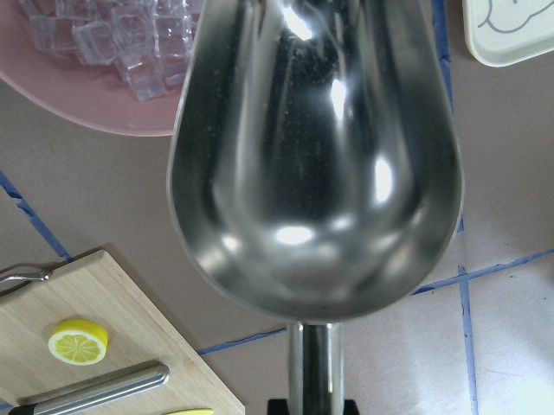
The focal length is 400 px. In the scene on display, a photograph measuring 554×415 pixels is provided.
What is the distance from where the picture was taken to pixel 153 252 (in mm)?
414

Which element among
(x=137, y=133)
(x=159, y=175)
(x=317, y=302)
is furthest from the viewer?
(x=159, y=175)

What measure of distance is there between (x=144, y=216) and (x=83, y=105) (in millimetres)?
163

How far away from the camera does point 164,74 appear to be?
270 millimetres

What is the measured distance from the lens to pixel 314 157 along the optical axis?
0.448 feet

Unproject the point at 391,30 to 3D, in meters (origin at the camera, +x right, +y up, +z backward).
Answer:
(0.041, 0.063, -0.143)

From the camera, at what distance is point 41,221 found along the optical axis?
0.38 metres

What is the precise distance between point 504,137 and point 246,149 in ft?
1.08

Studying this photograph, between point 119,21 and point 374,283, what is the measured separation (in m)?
0.23

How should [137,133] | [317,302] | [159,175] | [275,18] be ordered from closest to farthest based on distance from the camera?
[317,302]
[275,18]
[137,133]
[159,175]

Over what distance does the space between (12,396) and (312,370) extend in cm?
54.6

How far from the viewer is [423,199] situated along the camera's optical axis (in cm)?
13.7

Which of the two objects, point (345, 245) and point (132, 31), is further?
point (132, 31)

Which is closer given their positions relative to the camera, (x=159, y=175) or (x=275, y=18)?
(x=275, y=18)

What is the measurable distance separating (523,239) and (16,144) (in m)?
0.52

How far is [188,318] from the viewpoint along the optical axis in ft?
1.54

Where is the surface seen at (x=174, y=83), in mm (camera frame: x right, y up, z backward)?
(-71, 84, -273)

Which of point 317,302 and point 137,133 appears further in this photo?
point 137,133

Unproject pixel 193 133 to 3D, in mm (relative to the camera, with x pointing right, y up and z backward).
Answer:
(-29, 25, -137)

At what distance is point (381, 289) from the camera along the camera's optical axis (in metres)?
0.13

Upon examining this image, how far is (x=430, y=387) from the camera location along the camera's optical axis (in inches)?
23.36

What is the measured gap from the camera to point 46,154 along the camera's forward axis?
1.135ft

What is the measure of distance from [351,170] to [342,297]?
0.04 meters
